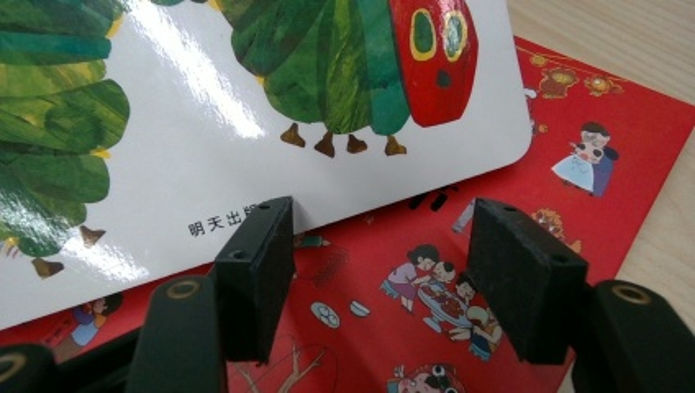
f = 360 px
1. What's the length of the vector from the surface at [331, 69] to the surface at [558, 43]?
12.9cm.
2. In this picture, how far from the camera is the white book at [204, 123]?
8.5cm.
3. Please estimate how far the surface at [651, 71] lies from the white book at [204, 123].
18.0cm.
